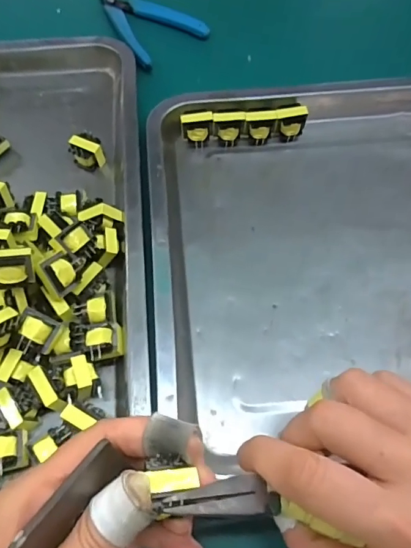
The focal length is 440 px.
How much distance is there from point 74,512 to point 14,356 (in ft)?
0.38

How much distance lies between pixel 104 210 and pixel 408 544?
23.9 centimetres

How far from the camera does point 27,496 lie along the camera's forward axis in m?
0.17

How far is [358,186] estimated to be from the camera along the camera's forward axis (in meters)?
0.34

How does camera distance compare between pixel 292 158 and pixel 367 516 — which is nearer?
pixel 367 516

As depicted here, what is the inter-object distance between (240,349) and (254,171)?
14.8 centimetres

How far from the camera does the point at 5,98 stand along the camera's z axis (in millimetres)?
379

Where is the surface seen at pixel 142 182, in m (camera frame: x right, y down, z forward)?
(-0.045, -0.065, 0.312)

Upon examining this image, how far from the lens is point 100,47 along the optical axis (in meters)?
0.38

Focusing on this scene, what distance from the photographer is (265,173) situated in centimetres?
34.7

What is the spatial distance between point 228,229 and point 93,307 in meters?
0.11

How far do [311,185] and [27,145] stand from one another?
230mm

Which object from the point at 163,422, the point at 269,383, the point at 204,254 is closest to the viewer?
the point at 163,422

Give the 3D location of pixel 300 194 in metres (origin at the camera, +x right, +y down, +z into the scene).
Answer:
(0.073, -0.061, 0.338)

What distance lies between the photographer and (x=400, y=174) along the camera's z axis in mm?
344

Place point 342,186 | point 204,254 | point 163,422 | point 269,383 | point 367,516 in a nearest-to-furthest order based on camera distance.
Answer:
point 367,516
point 163,422
point 269,383
point 204,254
point 342,186

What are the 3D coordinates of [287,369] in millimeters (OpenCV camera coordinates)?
(51, 59, 273)

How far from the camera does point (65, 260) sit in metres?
0.26

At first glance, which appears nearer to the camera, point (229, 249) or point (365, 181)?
point (229, 249)

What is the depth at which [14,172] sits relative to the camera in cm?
34.7

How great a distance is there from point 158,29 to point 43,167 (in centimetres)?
19.2

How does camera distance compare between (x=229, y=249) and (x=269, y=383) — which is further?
(x=229, y=249)

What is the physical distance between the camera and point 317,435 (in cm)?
17.6
